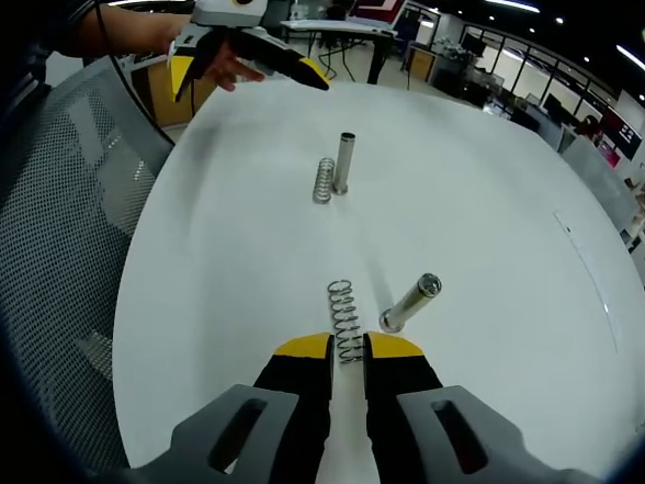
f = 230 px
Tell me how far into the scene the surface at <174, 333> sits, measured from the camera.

12.2 centimetres

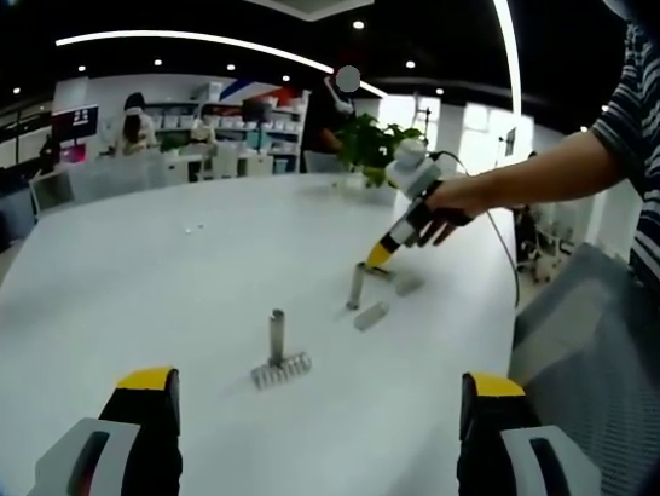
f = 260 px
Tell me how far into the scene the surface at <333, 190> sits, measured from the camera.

105.9 centimetres

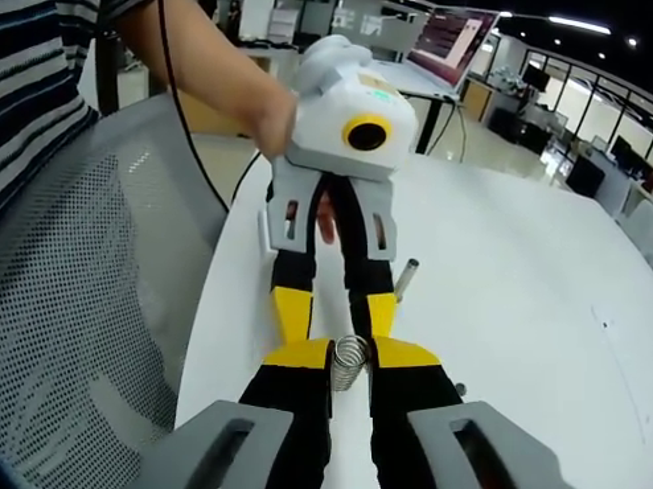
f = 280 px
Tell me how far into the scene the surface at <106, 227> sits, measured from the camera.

17.9 centimetres

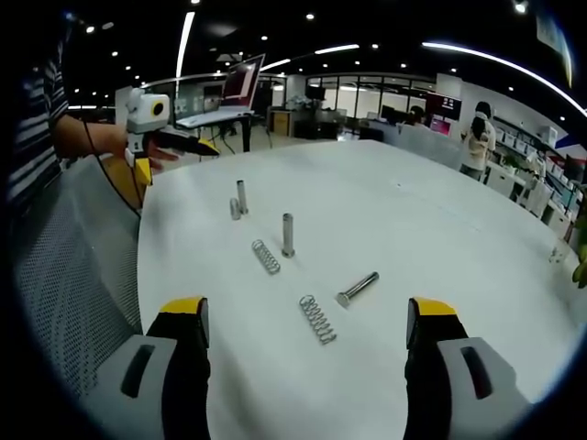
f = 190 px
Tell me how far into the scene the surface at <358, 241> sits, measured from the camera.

27.4 centimetres

